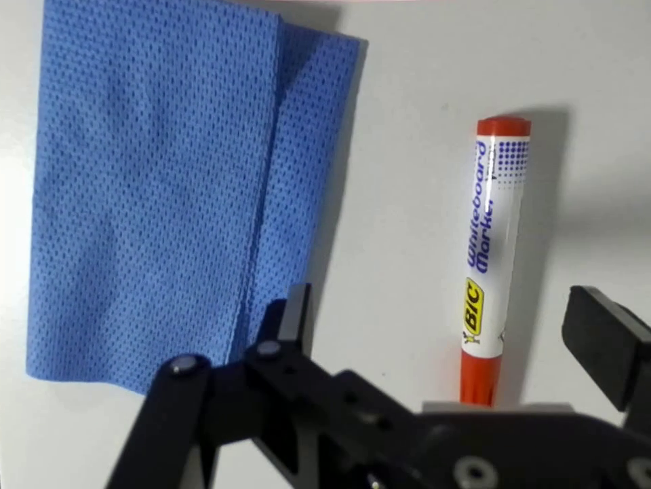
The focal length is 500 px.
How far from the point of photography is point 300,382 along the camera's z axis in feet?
0.332

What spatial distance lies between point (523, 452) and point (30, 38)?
0.258 metres

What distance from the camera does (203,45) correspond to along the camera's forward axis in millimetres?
202

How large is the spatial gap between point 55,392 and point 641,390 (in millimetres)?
286

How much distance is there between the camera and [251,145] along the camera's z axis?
0.705 feet

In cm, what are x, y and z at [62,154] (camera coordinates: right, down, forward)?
(-11.8, -4.0, 23.1)

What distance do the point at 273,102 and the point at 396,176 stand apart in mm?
60

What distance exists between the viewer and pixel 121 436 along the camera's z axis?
28.0 cm

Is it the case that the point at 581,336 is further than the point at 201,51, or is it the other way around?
the point at 201,51

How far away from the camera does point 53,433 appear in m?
0.289

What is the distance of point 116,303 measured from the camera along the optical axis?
9.89 inches

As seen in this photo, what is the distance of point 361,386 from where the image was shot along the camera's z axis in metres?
0.096

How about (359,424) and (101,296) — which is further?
(101,296)

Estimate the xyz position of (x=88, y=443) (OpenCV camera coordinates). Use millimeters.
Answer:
(-132, 111, 286)

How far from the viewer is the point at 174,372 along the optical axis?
4.22 inches

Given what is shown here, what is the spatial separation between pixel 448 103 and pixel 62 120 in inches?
6.58

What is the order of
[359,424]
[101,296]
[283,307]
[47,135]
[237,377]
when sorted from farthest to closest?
1. [101,296]
2. [47,135]
3. [283,307]
4. [237,377]
5. [359,424]

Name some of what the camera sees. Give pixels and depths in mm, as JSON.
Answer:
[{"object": "marker", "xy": [495, 230], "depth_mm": 192}]
